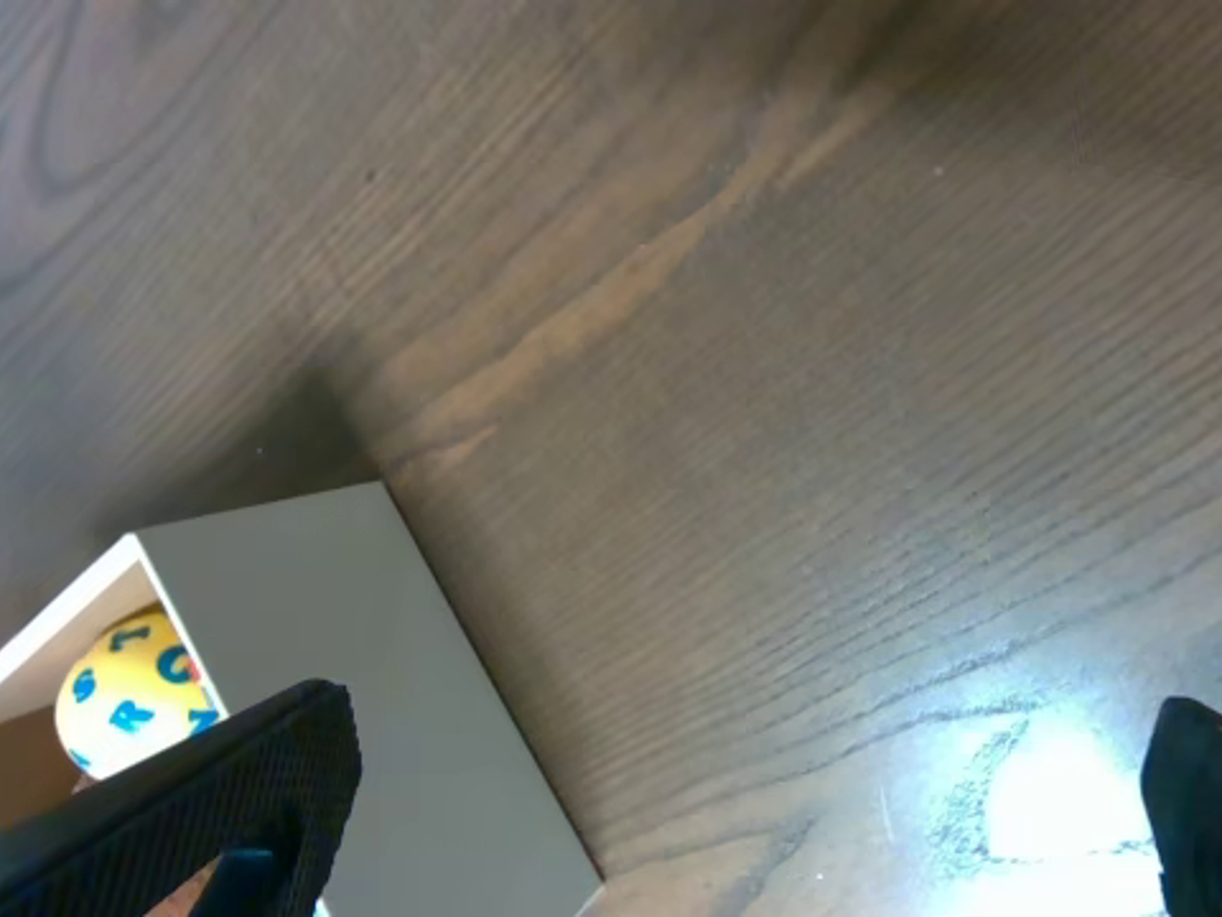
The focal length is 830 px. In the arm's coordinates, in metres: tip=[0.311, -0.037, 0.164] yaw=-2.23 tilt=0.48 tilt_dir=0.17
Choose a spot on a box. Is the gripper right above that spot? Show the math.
Box: pixel (296, 589)
Where the gripper would land: (946, 508)
Gap right in the image ≈ -0.208 m
Gap up in the image ≈ -0.032 m
Image right, in the arm's axes = (cos(yaw), sin(yaw)) = (cos(-2.23), sin(-2.23)) = (-0.612, -0.790)
Image up, in the arm's axes = (-sin(yaw), cos(yaw)) = (0.790, -0.612)
Move = gap right · image right + gap up · image up = -0.208 · (-0.612, -0.790) + (-0.032) · (0.790, -0.612) = (0.102, 0.184) m
New position = tip + move = (0.311, -0.037) + (0.102, 0.184) = (0.413, 0.147) m
Distance to move = √(0.102² + 0.184²) = 0.210 m
Lined up (within 0.02 m)? 0.210 ≥ 0.02, so no
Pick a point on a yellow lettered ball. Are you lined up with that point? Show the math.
Yellow lettered ball: pixel (131, 701)
Where the gripper would land: (946, 508)
Gap right in the image ≈ -0.265 m
Gap up in the image ≈ -0.073 m
Image right, in the arm's axes = (cos(yaw), sin(yaw)) = (cos(-2.23), sin(-2.23)) = (-0.612, -0.790)
Image up, in the arm's axes = (-sin(yaw), cos(yaw)) = (0.790, -0.612)
Move = gap right · image right + gap up · image up = -0.265 · (-0.612, -0.790) + (-0.073) · (0.790, -0.612) = (0.105, 0.254) m
New position = tip + move = (0.311, -0.037) + (0.105, 0.254) = (0.416, 0.217) m
Distance to move = √(0.105² + 0.254²) = 0.275 m
Lined up (within 0.02 m)? 0.275 ≥ 0.02, so no
